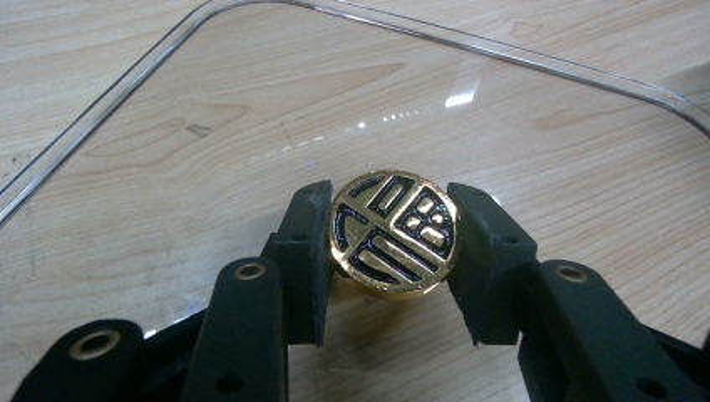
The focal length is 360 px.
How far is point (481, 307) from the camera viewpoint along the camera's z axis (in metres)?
0.077

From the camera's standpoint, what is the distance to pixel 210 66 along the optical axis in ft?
0.527

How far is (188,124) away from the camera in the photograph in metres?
0.143

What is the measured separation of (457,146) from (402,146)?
2.2cm

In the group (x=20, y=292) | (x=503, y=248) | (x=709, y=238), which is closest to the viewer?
(x=503, y=248)

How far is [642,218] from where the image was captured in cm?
13.1

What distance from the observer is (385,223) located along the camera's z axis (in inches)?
3.14

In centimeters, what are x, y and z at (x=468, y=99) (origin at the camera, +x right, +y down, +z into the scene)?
(4.9, -4.4, 15.8)

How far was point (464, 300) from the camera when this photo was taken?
0.086m

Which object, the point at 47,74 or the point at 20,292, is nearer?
the point at 20,292

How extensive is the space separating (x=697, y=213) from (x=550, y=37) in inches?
4.12

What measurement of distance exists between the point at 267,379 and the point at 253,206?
85mm

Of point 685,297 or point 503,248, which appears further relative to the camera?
point 685,297

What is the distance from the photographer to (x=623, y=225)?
129mm

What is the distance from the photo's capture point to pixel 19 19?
0.562 feet

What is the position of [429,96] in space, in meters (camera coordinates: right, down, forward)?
(0.032, -0.046, 0.158)

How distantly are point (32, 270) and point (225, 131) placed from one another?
0.248ft

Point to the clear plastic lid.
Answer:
(469, 92)
